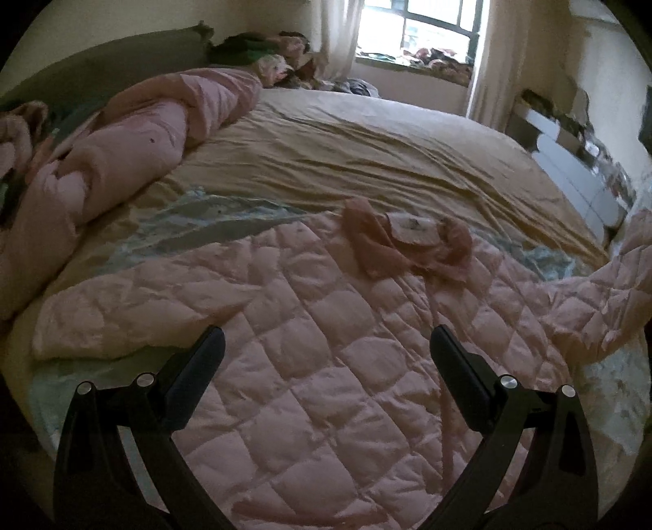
Of the point at (114, 290) and the point at (210, 349), the more distant from the viewpoint is the point at (114, 290).
Of the point at (398, 96) and the point at (507, 139), the more distant from the viewpoint is the point at (398, 96).
Of the point at (474, 265) and the point at (255, 438), the more distant from the viewpoint is the point at (474, 265).
The point at (291, 305) appears at a camera distance of 314 mm.
A straight line from the point at (255, 438) to the point at (507, 139) would be 1682 mm long.
